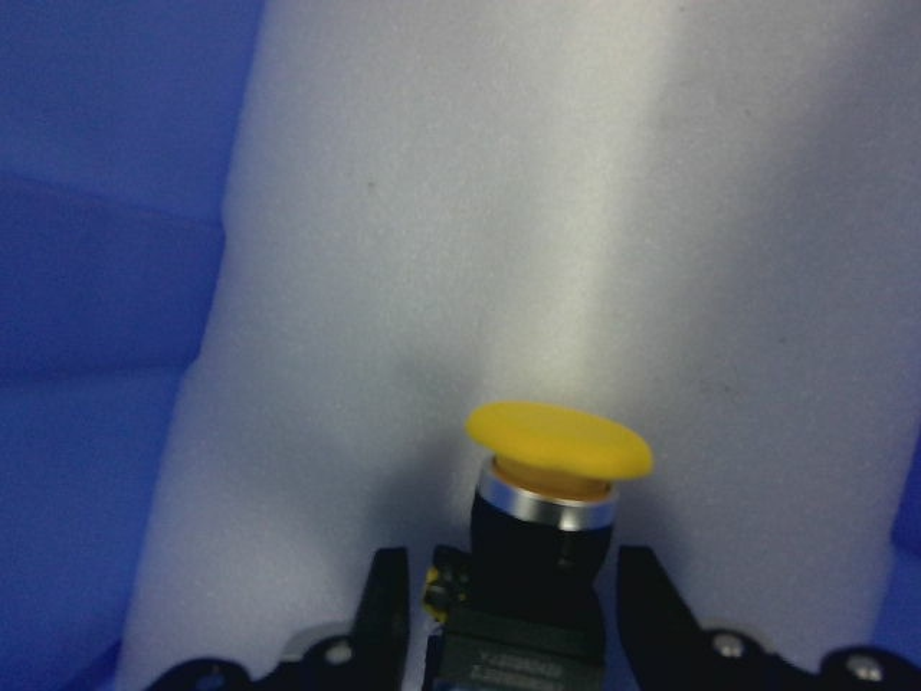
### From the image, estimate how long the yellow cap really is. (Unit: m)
0.044 metres.

